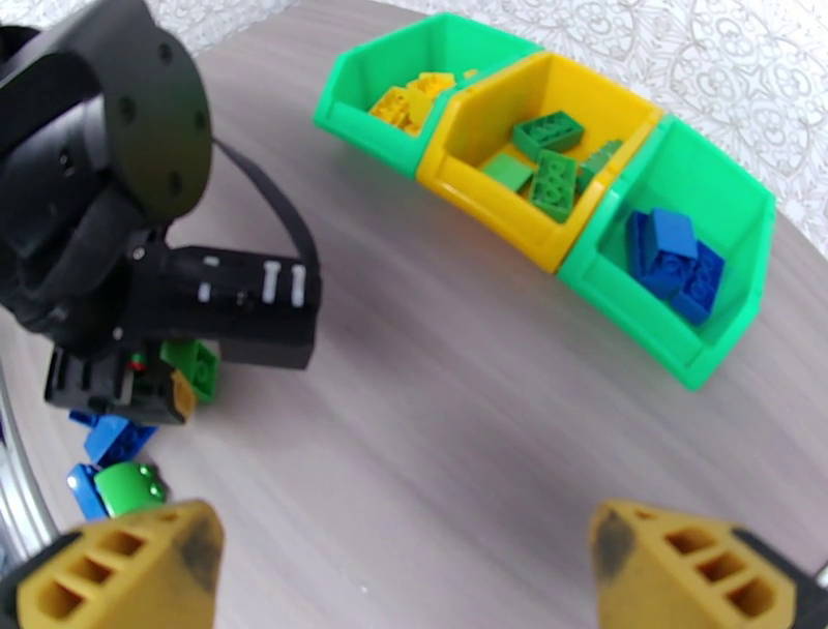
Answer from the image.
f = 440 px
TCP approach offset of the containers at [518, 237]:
205 millimeters.
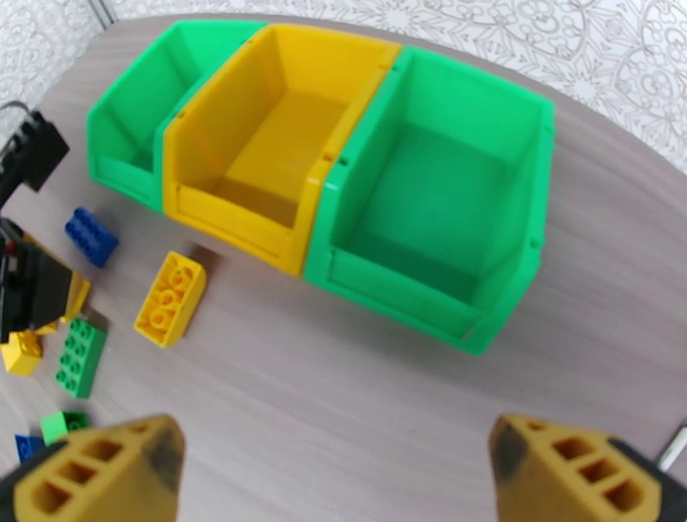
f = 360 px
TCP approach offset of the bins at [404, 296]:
115 millimeters.
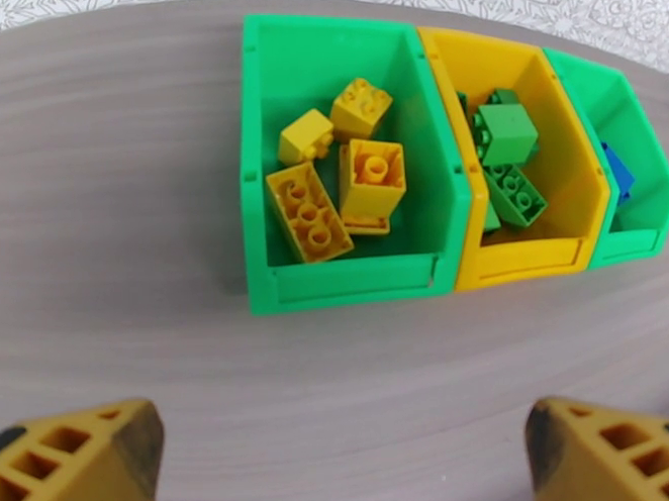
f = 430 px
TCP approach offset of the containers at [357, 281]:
133 millimeters.
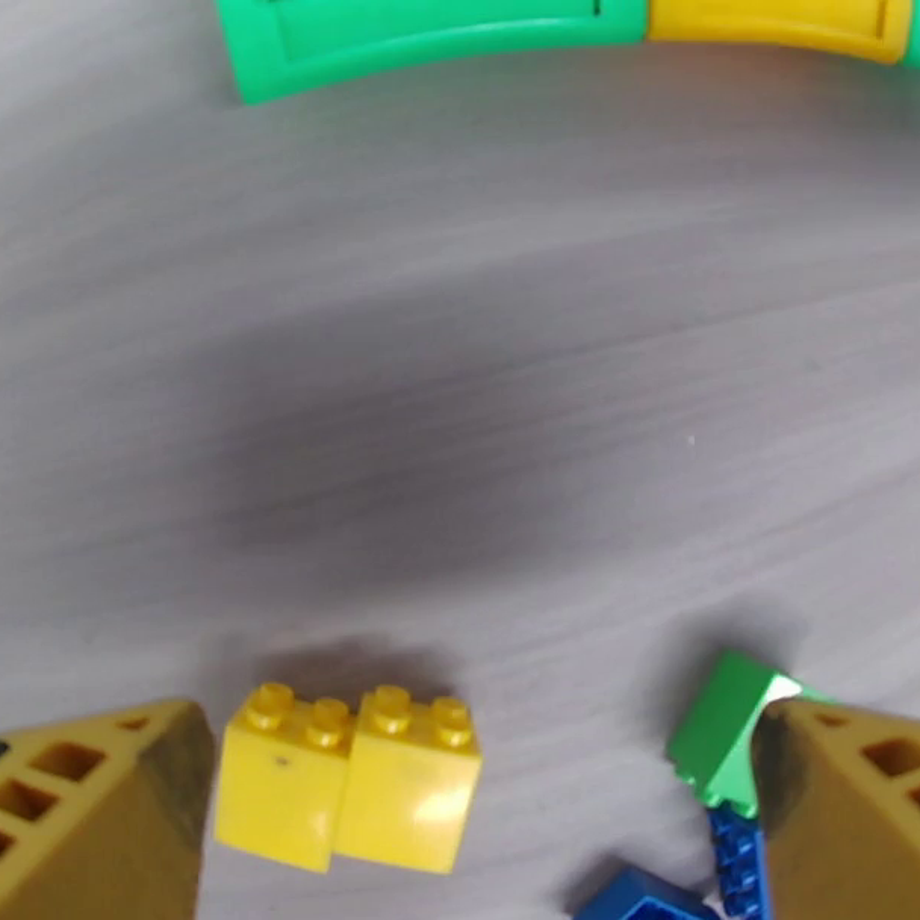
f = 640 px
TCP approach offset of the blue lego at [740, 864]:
13 millimeters.
